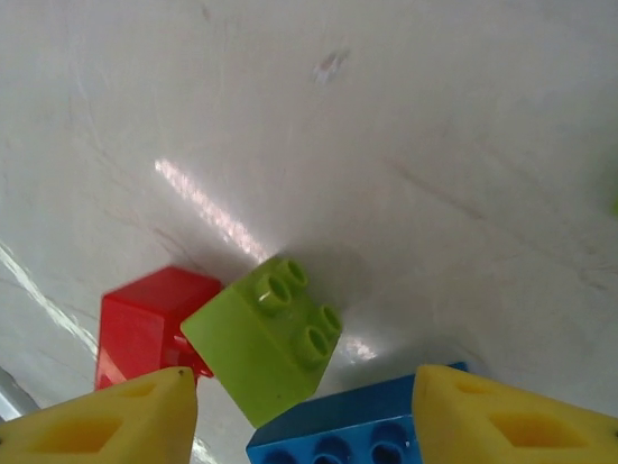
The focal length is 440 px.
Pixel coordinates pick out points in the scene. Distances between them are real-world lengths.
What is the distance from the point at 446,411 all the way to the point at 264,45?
10.0 cm

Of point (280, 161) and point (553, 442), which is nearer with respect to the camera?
point (553, 442)

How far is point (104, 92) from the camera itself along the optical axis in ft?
0.445

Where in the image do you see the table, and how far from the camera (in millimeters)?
[391, 121], 116 millimeters

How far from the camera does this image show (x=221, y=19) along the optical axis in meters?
0.123

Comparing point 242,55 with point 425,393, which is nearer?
point 425,393

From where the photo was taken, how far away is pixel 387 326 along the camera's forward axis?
12.6 centimetres

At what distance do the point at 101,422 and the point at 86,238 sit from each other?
93 mm

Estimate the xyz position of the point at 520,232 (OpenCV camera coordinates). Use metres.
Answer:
(0.054, 0.000, 0.113)

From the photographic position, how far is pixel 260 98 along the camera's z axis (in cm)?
12.4

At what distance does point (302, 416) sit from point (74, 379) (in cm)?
8.9

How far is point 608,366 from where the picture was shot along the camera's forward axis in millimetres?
113

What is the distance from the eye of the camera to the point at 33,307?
158mm

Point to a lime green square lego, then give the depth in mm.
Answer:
[266,337], 101 mm

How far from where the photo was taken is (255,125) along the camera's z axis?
12.5 centimetres

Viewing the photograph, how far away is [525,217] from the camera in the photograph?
0.112 meters

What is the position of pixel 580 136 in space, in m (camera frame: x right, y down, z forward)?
(0.065, -0.023, 0.106)

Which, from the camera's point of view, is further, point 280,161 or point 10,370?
point 10,370

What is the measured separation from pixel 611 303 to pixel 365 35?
9.2 centimetres

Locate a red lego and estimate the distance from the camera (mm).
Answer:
[150,324], 109 mm

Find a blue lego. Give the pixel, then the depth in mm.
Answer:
(335,442), 116 mm
